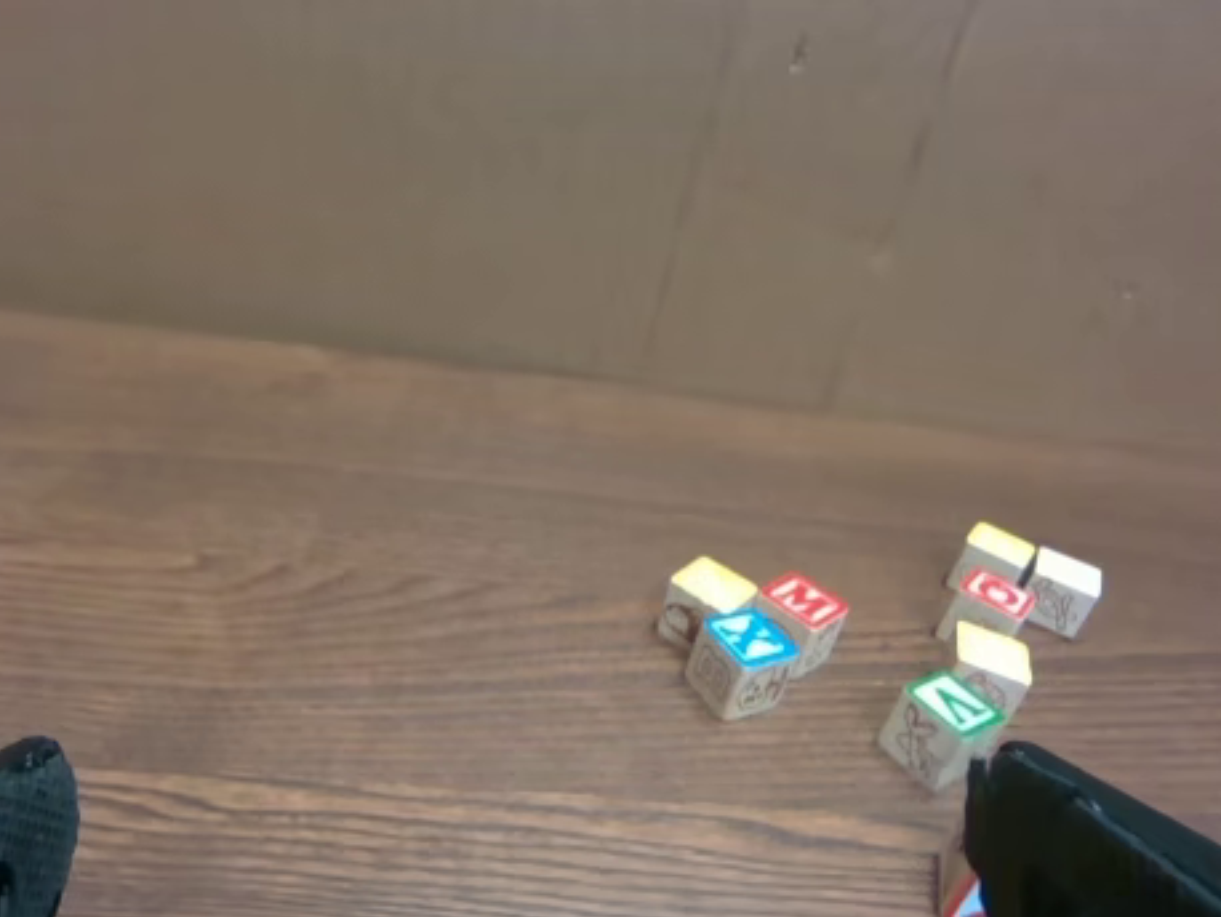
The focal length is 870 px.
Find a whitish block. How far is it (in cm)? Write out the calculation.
Location: (1065, 585)
Edge pixels: (1047, 627), (1074, 560)
Size in the image = sqrt((1074 - 1047)^2 + (627 - 560)^2) = 72 px
Actual size: about 3.7 cm
Depth = focal length * actual size / size in the image = 870 * 3.7 / 72 = 44.7 cm
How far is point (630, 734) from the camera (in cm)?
33.7
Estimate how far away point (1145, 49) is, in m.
0.543
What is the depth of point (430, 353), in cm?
62.7
